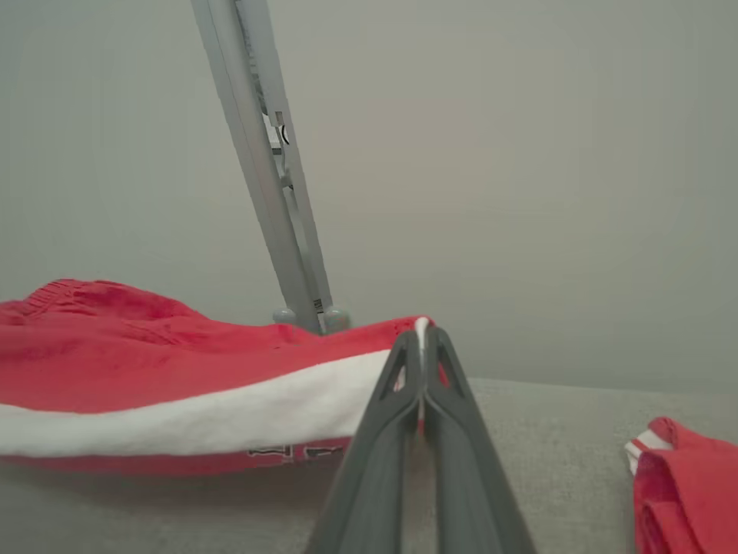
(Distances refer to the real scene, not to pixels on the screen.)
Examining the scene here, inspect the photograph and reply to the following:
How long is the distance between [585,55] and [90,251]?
701 millimetres

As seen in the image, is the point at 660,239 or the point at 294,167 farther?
the point at 294,167

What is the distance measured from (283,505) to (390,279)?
0.322 metres

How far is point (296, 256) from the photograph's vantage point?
53.4 centimetres

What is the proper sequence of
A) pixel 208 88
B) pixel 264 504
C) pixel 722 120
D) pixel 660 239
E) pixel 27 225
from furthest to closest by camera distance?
pixel 27 225 → pixel 208 88 → pixel 660 239 → pixel 722 120 → pixel 264 504

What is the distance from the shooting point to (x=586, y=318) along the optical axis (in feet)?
1.424

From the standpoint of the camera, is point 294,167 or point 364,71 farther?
point 294,167

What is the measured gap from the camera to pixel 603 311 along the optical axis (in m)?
0.422

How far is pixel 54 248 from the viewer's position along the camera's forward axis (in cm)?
63.6

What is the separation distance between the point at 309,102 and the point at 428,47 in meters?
0.141

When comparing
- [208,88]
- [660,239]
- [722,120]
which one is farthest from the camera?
[208,88]

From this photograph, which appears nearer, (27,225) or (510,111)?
(510,111)

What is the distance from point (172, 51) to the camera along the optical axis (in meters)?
0.425

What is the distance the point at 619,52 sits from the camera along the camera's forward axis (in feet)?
0.982

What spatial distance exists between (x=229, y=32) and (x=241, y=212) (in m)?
0.202

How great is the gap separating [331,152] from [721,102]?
1.253 feet

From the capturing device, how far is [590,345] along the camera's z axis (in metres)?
0.451

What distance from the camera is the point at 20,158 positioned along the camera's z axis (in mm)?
550

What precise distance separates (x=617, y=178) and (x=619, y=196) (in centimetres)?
1.9

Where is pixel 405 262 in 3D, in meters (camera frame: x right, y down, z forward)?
(0.047, -0.018, 0.483)

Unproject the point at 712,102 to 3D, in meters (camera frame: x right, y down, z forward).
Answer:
(0.301, -0.154, 0.291)

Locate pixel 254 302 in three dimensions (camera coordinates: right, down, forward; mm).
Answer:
(-167, 37, 586)

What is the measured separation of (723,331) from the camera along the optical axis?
38.3 centimetres
